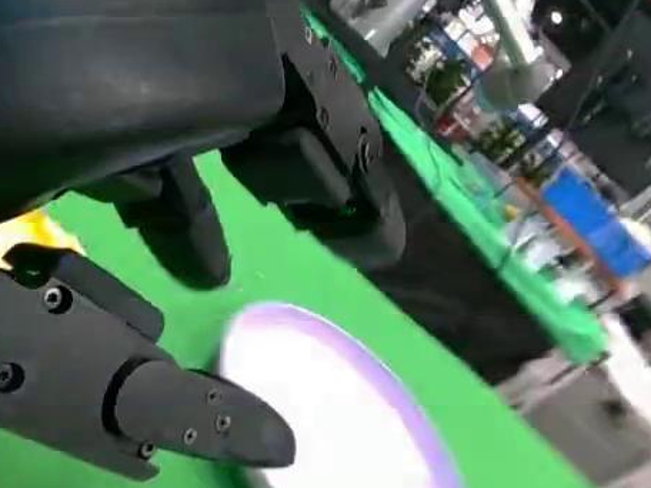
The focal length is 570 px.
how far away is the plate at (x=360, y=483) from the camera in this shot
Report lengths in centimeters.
32.6 cm
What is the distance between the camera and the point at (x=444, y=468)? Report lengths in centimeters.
38.1 cm
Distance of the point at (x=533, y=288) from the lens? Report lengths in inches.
42.2 in
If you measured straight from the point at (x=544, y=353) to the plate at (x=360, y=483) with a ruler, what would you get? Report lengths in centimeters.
89.5 cm
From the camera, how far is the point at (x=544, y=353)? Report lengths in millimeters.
1118 mm
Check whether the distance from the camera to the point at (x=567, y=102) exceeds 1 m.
Yes
